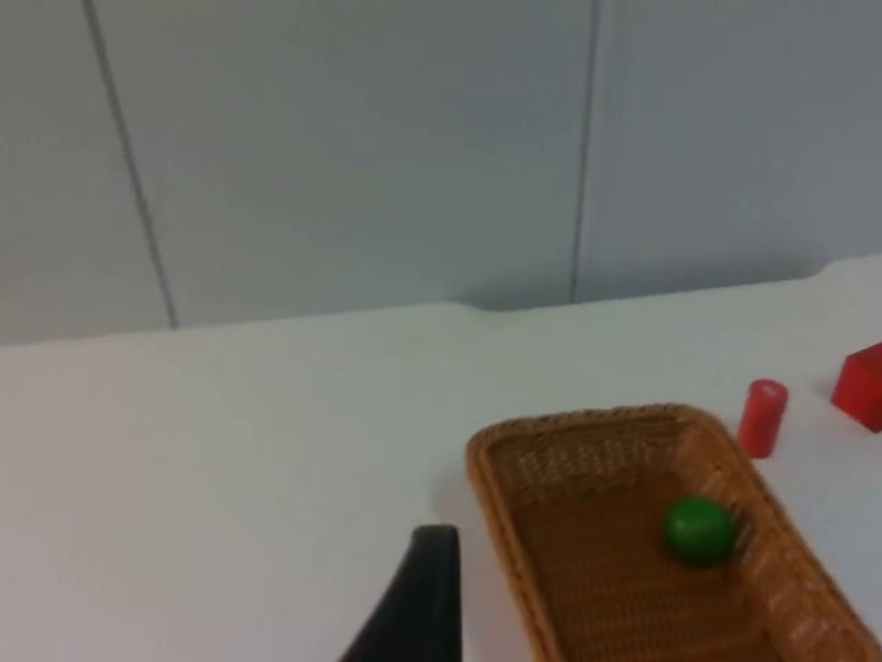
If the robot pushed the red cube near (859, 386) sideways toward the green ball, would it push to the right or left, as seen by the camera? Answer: left
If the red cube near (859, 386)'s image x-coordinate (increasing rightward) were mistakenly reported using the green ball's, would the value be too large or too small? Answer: too small
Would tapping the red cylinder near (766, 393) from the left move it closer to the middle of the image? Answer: no
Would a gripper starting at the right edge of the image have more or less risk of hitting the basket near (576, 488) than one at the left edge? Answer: more
